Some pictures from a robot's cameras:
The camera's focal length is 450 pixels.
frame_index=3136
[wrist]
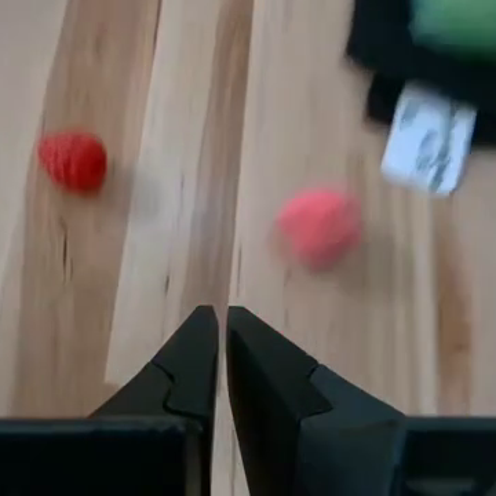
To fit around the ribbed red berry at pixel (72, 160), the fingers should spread 2.5cm.
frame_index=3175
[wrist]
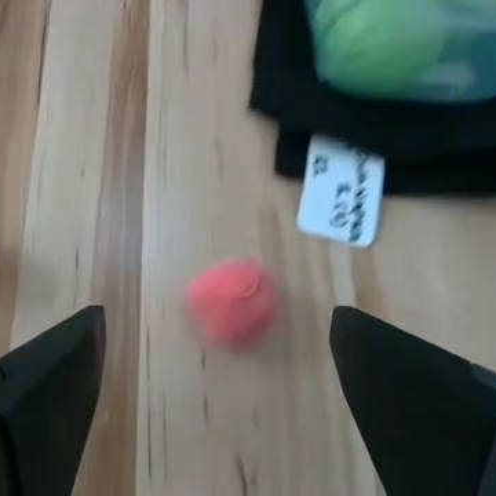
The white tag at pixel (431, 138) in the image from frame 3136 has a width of 3.7cm.
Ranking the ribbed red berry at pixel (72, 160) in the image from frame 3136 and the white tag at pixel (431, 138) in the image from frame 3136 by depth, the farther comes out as the white tag.
